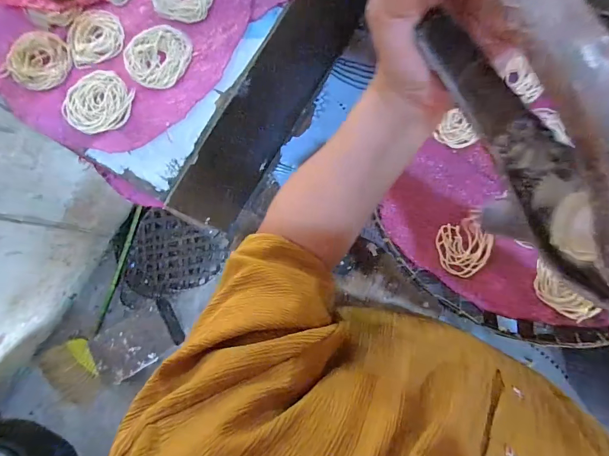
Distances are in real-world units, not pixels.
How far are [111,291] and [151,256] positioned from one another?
235 mm

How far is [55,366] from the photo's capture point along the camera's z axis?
1442 millimetres

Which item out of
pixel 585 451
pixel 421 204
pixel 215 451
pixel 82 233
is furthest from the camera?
pixel 82 233

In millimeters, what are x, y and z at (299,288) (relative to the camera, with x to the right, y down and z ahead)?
(-4, 45, 243)

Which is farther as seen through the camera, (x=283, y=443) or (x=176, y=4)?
(x=176, y=4)

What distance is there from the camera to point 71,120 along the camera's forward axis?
1.256 feet

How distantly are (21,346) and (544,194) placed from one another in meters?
1.723

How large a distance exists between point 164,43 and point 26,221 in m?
0.937

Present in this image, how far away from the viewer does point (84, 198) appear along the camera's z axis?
119.0 cm

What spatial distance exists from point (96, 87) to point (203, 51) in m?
0.131

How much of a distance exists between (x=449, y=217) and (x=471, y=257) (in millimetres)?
48

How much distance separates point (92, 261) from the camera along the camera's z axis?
142.4 cm

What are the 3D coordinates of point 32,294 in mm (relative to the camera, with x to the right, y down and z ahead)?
(-995, 246, 1202)

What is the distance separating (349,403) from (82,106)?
417mm

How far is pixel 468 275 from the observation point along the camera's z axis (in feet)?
1.181

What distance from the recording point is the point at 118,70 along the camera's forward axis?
1.273 feet

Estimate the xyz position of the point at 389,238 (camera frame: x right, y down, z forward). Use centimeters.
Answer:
(9.4, 1.2, 36.9)

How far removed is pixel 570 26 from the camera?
136 millimetres

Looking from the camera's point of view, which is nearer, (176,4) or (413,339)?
(413,339)

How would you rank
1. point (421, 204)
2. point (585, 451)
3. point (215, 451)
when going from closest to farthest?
point (215, 451) → point (585, 451) → point (421, 204)

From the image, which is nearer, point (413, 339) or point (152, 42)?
point (413, 339)

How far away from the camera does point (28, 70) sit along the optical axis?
0.397m

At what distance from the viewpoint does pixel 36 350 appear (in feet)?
4.525
